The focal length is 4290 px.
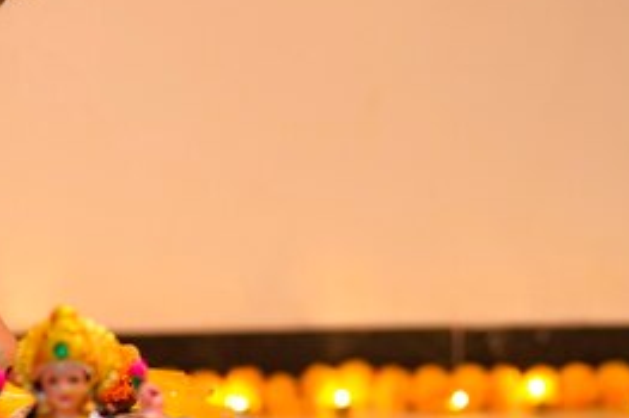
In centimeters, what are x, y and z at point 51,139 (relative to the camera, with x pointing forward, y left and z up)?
(843, 52, 14)

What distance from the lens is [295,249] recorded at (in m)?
8.49

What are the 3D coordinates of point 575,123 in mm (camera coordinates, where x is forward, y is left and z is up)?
(8517, -517, 171)

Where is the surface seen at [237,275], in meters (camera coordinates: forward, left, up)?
(8.51, 0.15, -0.13)

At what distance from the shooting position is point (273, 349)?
851 centimetres

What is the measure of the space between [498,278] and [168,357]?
2.22 feet

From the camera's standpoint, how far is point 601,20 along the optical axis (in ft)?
27.9

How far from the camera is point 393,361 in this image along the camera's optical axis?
8.51m

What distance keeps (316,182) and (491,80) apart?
0.40 m

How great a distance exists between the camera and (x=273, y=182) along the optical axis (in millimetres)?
8467

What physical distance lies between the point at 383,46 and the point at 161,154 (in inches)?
19.1

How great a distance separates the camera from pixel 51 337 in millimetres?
4366

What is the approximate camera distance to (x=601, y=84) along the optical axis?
8.50 m

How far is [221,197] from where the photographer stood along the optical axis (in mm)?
8473

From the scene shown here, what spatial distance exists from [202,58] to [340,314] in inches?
22.9

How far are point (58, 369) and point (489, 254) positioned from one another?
421 cm

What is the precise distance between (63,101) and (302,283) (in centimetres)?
60

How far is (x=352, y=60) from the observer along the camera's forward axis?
842 centimetres
